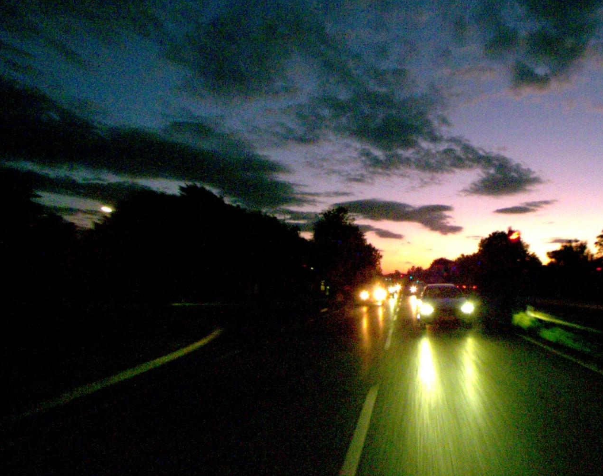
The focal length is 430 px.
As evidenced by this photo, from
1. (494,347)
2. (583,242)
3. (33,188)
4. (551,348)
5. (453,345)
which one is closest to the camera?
(551,348)

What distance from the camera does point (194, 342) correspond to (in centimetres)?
1198

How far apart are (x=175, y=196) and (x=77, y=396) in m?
49.5

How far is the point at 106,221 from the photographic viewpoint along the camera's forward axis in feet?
170

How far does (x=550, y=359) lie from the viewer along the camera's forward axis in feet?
24.6

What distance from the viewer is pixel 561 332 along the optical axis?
31.1 ft

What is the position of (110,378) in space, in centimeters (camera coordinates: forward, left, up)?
(833, 311, -243)

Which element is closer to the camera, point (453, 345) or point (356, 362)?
point (356, 362)

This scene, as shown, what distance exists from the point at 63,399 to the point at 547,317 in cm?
1004

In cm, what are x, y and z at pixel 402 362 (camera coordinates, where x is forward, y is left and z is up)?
(842, -202, -252)

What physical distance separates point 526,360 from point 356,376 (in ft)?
11.0

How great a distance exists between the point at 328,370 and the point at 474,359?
2.94 m

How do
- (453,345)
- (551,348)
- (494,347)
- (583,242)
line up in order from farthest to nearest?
(583,242) → (453,345) → (494,347) → (551,348)

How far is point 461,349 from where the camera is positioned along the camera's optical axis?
31.0 ft

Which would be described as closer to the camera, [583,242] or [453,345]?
[453,345]

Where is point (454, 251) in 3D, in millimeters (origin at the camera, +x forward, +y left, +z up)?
(39196, -14365, -1101)

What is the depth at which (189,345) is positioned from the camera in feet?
39.6

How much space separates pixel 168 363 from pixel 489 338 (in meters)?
7.74

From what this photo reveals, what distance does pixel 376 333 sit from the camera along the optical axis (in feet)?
44.9

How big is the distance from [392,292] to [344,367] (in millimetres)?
38478

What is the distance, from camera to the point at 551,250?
1894 inches

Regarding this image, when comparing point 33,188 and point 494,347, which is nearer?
point 494,347

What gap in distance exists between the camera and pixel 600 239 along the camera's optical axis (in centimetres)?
6217
